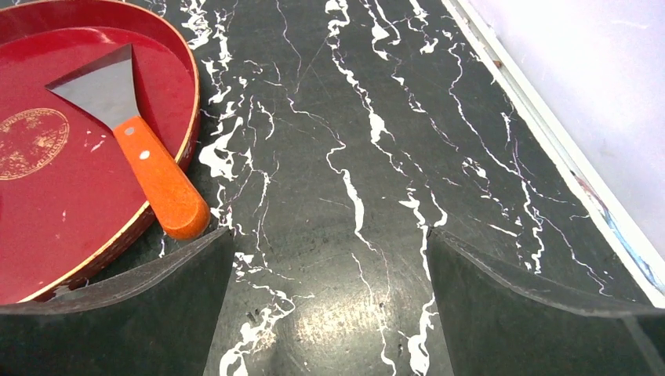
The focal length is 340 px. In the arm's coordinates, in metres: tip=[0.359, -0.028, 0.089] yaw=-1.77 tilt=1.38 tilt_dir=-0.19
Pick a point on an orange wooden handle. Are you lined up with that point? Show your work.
Orange wooden handle: pixel (181, 209)
Going straight down, the gripper lands at: (327, 276)
Offset right in the picture ≈ -0.077 m
Offset up in the picture ≈ 0.025 m
Picture right, in the arm's axes = (cos(yaw), sin(yaw)) = (cos(-1.77), sin(-1.77)) = (-0.198, -0.980)
Picture up, in the arm's axes = (-sin(yaw), cos(yaw)) = (0.980, -0.198)
Move = offset right · picture right + offset up · picture up = -0.077 · (-0.198, -0.980) + 0.025 · (0.980, -0.198) = (0.040, 0.071) m
New position = tip + move = (0.359, -0.028) + (0.040, 0.071) = (0.399, 0.043) m
Distance to move = √(0.040² + 0.071²) = 0.081 m
Lined up (within 0.02 m)? 0.081 ≥ 0.02, so no
